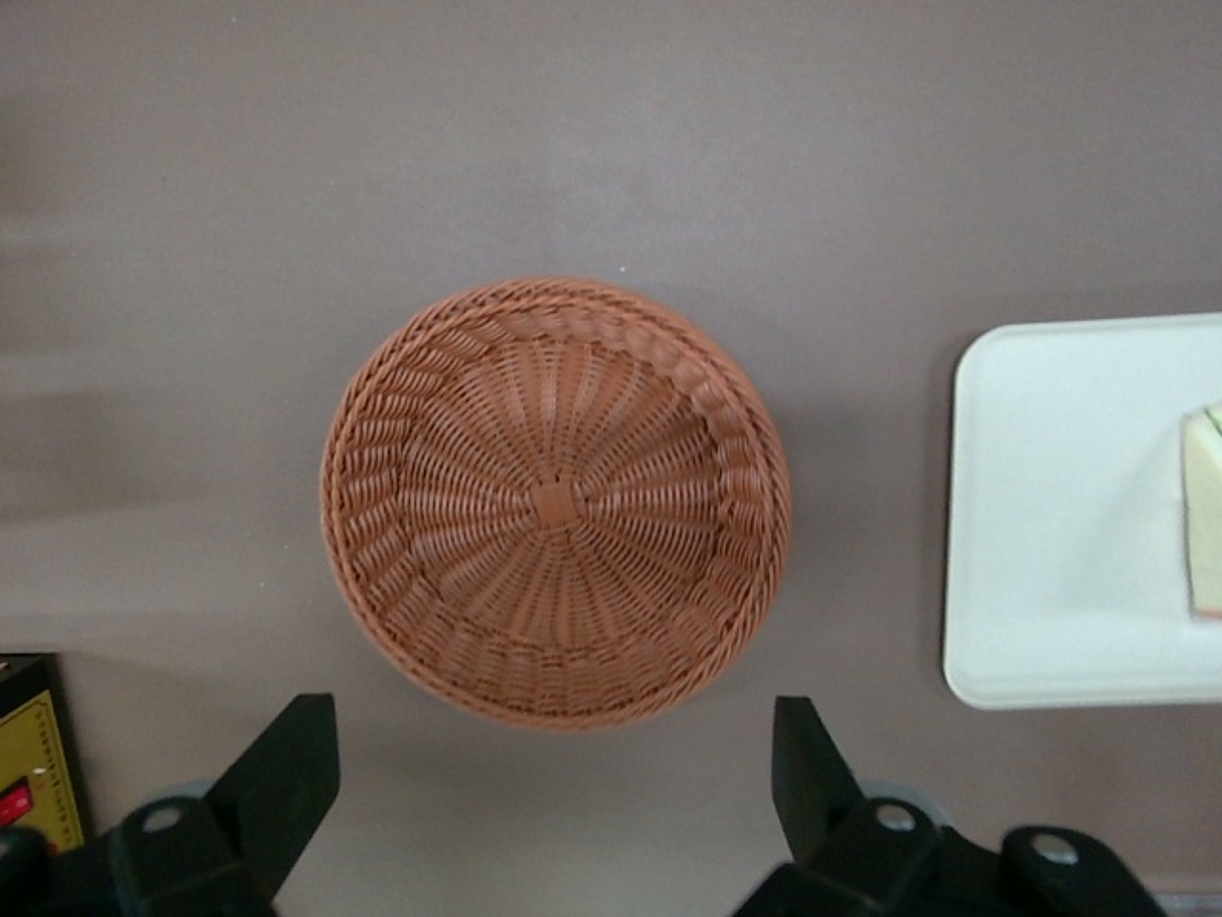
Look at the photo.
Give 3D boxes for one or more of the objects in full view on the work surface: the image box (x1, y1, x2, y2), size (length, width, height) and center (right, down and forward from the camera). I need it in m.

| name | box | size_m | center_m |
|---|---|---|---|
| brown wicker basket | [321, 277, 790, 732] | [0.280, 0.280, 0.061] | [-0.034, 0.032, 0.481] |

